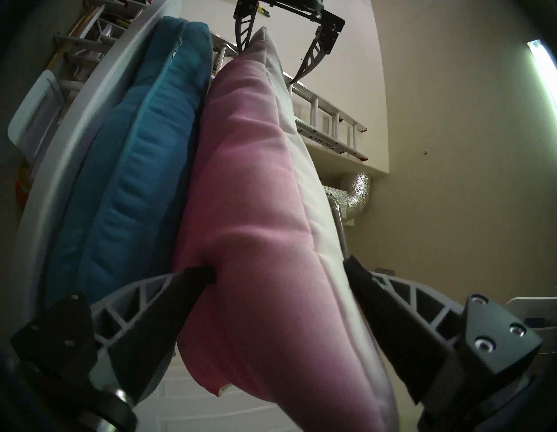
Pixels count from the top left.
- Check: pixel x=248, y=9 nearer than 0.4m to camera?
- yes
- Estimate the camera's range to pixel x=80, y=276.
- 0.1m
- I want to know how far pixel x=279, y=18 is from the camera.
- 1.9m
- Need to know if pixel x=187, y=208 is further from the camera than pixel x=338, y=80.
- no
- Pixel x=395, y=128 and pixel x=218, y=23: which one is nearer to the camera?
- pixel x=218, y=23
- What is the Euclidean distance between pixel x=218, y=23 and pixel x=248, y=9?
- 2.0m
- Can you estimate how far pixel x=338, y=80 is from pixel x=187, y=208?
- 2.7m
